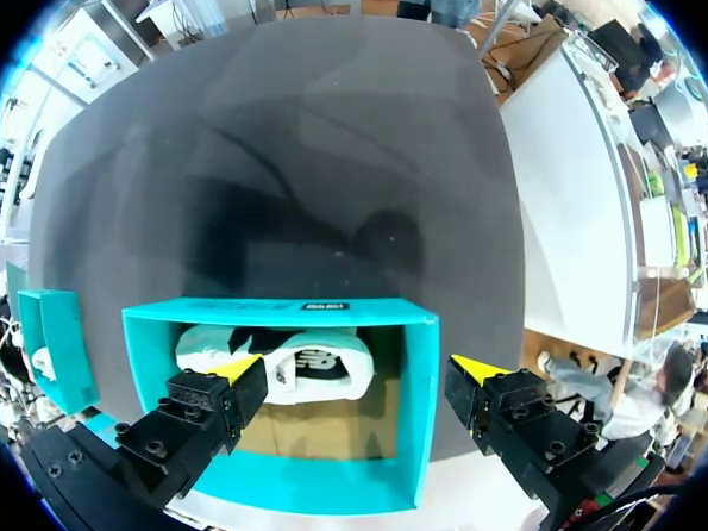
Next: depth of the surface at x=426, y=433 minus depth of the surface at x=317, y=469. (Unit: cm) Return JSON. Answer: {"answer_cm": -9.8}
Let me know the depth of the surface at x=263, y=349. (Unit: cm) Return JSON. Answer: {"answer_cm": 26.2}
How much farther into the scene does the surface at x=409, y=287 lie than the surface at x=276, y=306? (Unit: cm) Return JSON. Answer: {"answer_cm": 7.4}
